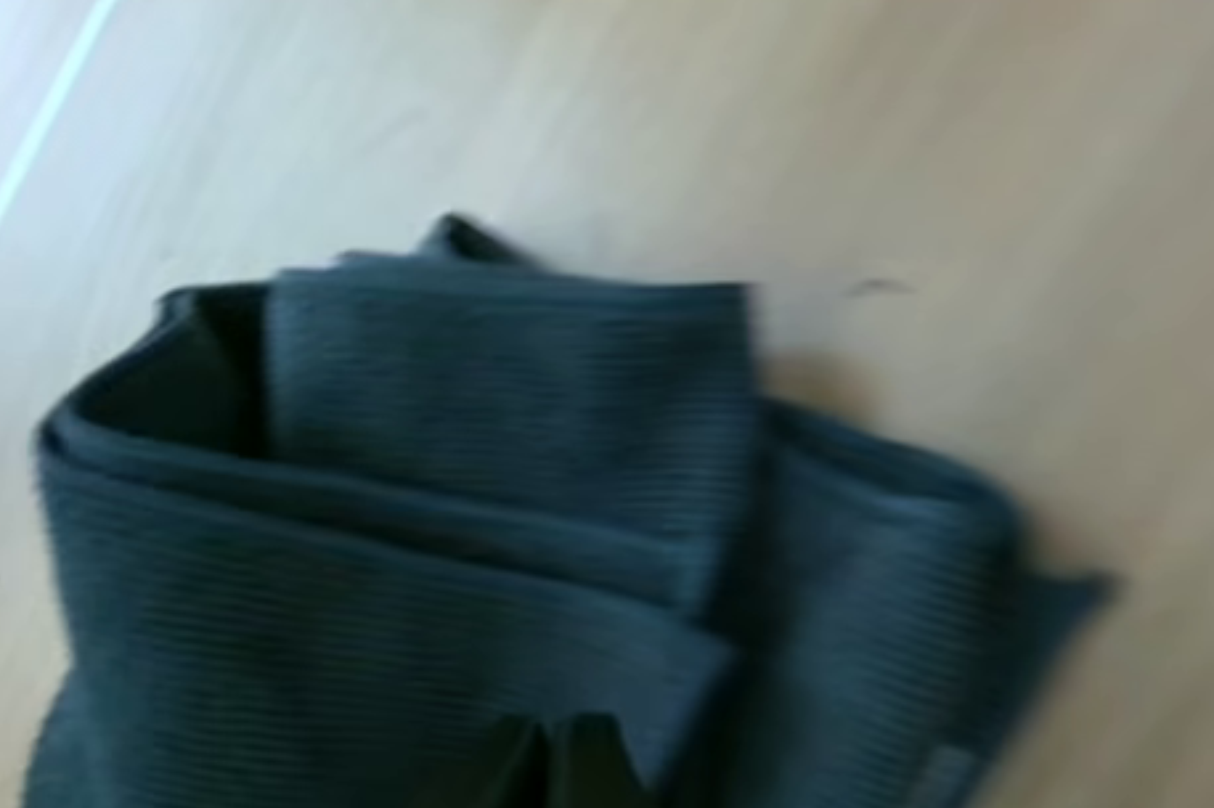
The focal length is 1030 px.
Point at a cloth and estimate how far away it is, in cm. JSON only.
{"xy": [383, 507], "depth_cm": 19.6}
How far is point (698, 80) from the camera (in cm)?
25.2
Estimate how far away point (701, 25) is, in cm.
25.6
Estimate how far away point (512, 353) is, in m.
0.202
